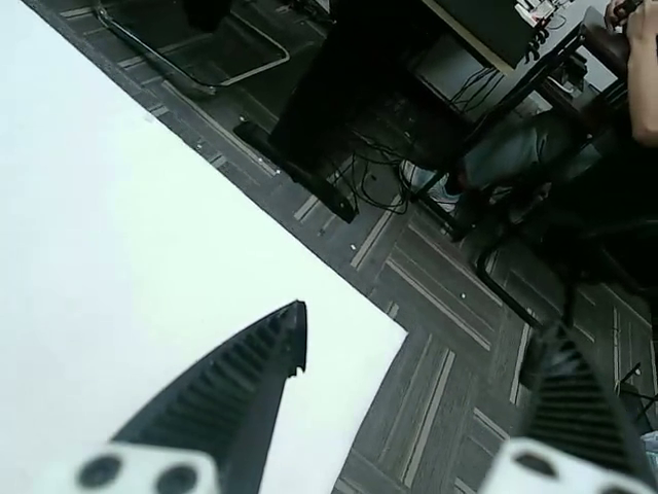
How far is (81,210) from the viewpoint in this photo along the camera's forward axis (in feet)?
1.18

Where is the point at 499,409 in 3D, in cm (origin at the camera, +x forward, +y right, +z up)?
(135.7, 46.9, -47.1)

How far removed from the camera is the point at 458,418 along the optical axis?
1.27 meters

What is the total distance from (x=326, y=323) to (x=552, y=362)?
1.038ft

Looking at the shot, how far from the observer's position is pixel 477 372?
1.39m

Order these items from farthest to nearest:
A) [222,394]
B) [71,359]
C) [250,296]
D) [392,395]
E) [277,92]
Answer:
[277,92]
[392,395]
[250,296]
[71,359]
[222,394]

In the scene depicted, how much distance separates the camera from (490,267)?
1679mm

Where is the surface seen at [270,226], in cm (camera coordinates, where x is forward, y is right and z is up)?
(43.8, -6.4, 1.9)

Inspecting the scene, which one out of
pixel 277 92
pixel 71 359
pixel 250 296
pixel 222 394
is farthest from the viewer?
pixel 277 92

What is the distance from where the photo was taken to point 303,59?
71.47 inches

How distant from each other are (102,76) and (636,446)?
49.1 centimetres

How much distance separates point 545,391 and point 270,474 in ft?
0.92

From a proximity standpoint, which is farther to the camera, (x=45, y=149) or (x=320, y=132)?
(x=320, y=132)

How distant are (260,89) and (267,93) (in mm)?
28

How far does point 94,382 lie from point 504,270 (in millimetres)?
1606

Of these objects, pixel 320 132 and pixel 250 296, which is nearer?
pixel 250 296

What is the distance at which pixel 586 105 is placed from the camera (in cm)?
128.3

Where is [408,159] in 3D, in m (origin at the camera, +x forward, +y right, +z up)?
(1.778, 0.270, 0.339)

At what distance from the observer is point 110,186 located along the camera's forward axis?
15.05 inches

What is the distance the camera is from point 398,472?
43.29 inches

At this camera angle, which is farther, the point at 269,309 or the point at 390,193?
the point at 390,193

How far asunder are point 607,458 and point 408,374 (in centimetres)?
123.4

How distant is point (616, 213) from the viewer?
133.0 centimetres
